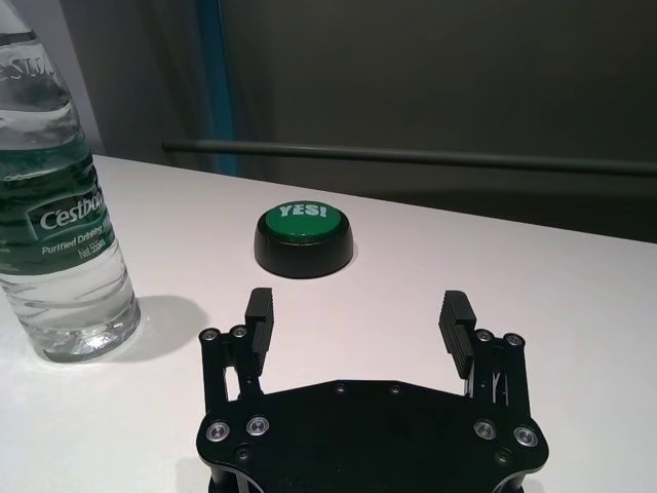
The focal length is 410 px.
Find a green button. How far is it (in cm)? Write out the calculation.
Pixel: (295, 221)
Opposite edges: (266, 221), (339, 221)
Size in the image = 339 − 266 = 73 px
Physical size ≈ 6.0 cm
Distance = focal length × physical size ÷ size in the image = 410 × 6.0 ÷ 73 = 33.7 cm
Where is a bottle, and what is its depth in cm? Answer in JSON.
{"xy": [65, 281], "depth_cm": 22.0}
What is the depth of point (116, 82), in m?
0.631
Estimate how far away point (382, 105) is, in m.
0.699
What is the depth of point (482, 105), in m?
0.649
